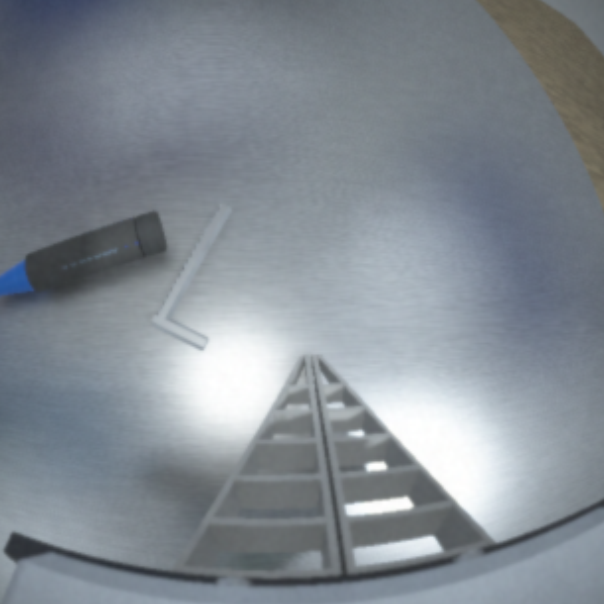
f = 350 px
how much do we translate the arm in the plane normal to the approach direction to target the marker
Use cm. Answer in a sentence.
That's 8.0 cm to the left and 3.8 cm up.
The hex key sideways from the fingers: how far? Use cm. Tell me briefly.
Estimate: 4.5 cm to the left.
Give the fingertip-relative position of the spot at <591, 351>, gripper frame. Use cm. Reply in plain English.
Estimate: 16.8 cm to the right, 1.6 cm down and 1.5 cm forward.
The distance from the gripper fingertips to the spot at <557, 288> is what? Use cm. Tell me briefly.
Around 14.7 cm, I'd say.
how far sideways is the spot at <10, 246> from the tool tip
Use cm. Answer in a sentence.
I'd say 12.8 cm to the left.
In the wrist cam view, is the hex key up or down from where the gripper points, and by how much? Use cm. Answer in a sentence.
Shift 2.4 cm up to line up.
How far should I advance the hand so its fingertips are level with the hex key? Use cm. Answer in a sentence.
It's 1.1 cm.
